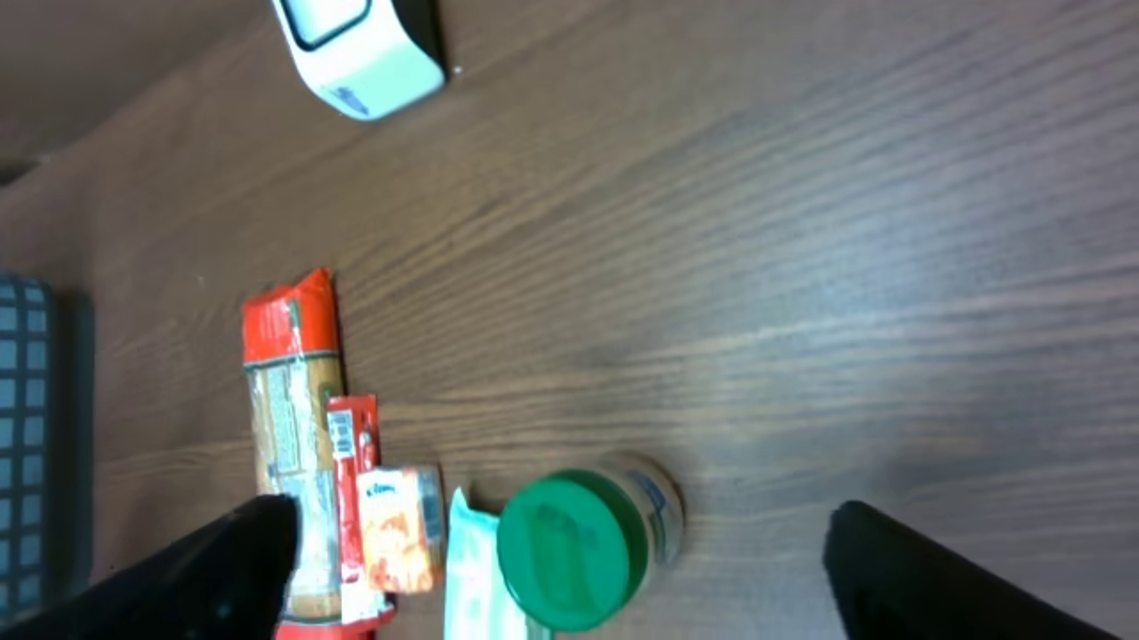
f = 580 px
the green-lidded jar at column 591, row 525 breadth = 6.0 cm
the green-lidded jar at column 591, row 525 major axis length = 9.6 cm
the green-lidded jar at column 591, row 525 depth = 24.4 cm
